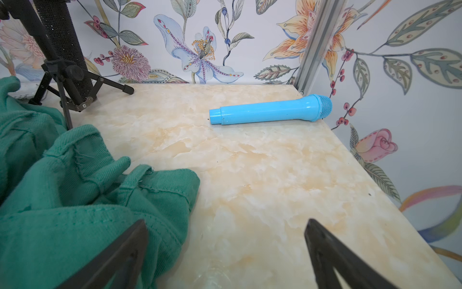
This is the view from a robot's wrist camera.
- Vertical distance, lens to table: 186 millimeters
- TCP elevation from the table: 85 millimeters
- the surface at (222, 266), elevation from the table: 0 millimeters
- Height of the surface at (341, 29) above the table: 124 millimeters
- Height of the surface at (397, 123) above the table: 43 millimeters
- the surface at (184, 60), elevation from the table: 38 millimeters
